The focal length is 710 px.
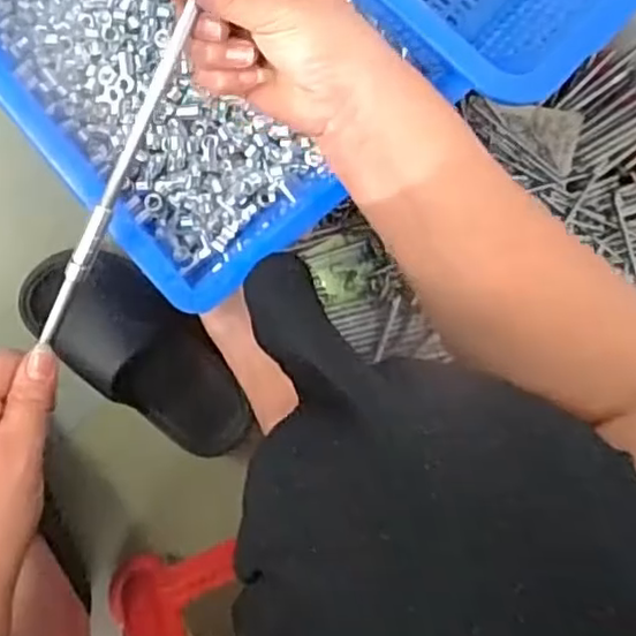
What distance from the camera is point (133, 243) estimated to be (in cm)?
42.6

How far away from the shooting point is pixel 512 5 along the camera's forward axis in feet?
1.501

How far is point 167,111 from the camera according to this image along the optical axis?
47.3 centimetres

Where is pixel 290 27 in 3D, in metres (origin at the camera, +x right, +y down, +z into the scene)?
(-0.012, -0.139, 0.324)

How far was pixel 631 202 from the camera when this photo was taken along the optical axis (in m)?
0.694

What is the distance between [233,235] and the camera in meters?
0.475

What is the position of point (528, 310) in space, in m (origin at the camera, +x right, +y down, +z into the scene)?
(0.092, -0.009, 0.368)

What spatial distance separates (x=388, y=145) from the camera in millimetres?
355

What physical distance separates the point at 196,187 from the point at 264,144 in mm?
60

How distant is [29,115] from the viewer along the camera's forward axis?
407 millimetres

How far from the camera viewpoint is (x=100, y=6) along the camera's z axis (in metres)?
0.446

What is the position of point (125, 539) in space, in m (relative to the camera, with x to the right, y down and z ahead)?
(-0.202, 0.215, 0.767)

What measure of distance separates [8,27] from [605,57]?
0.498m

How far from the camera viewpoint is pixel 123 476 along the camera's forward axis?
743 millimetres
